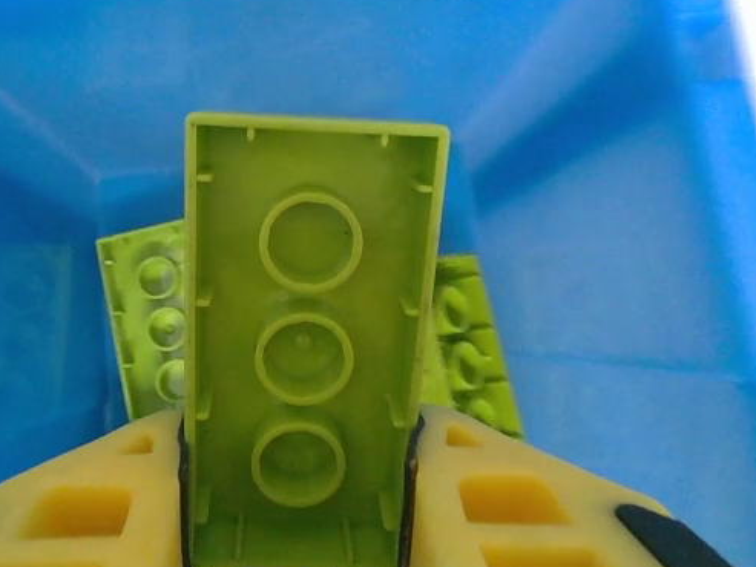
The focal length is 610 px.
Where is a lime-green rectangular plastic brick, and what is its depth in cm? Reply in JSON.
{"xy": [313, 215], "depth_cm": 7.6}
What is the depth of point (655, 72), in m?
0.105
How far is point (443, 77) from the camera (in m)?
0.150
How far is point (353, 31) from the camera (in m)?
0.125
